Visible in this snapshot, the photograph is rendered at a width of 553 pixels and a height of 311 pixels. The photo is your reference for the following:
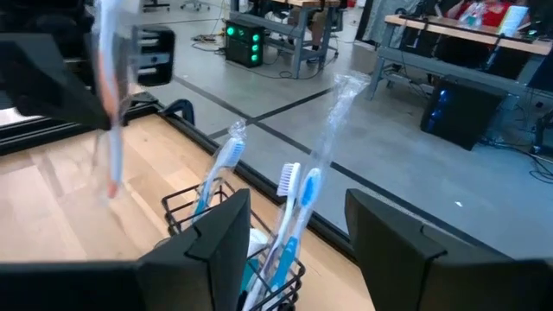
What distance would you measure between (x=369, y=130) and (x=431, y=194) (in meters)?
0.82

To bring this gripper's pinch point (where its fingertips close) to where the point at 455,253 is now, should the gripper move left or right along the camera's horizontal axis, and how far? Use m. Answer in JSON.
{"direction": "right", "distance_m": 0.029}

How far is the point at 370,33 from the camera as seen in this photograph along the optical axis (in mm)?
4814

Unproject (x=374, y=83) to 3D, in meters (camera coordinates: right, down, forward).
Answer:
(1.076, -0.754, 3.027)

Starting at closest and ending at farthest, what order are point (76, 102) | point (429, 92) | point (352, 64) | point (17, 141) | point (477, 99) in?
point (76, 102) → point (17, 141) → point (477, 99) → point (429, 92) → point (352, 64)

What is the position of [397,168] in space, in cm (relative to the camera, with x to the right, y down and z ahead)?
(89.4, 11.6, 203.7)

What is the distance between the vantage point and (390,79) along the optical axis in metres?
3.00

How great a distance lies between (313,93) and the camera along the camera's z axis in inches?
119.76

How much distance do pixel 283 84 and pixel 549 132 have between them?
2.55 meters

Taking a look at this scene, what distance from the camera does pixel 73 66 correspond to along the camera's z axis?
0.701 ft

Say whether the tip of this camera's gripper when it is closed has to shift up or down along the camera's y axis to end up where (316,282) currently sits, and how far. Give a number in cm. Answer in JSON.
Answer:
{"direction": "down", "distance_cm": 14.0}

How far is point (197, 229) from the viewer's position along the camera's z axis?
71 mm

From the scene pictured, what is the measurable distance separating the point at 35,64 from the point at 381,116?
2.85 metres

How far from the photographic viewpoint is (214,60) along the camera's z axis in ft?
12.02

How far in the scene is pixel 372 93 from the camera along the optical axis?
3061 millimetres

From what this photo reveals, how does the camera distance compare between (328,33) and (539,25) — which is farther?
(328,33)

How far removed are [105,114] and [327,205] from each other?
1.57m

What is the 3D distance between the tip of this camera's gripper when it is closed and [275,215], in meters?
0.33

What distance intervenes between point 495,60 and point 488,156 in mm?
846

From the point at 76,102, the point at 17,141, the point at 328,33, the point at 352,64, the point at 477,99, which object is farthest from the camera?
the point at 352,64

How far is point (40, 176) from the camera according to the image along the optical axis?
0.45 metres

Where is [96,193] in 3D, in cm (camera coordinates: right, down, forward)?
(-27.5, 6.2, 42.9)

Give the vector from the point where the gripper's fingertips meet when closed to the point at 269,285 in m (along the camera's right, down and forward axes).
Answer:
(-0.016, 0.094, 0.129)

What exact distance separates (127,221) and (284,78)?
3117mm

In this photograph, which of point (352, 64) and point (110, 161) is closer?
point (110, 161)

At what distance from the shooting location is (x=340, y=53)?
451.8 cm

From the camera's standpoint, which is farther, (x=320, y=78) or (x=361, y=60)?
(x=361, y=60)
